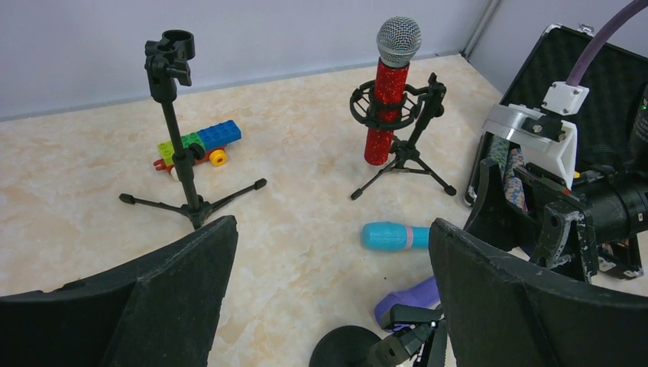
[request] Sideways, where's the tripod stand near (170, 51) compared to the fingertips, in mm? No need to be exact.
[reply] Left: 141 mm.
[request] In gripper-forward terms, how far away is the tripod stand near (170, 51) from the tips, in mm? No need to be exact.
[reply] 193 mm.
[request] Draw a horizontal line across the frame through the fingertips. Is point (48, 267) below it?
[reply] Yes.
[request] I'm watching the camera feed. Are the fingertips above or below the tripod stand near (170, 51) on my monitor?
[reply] Below.
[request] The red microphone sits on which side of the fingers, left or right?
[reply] Right.
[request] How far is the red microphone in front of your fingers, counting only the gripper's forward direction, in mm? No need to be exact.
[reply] 285 mm.
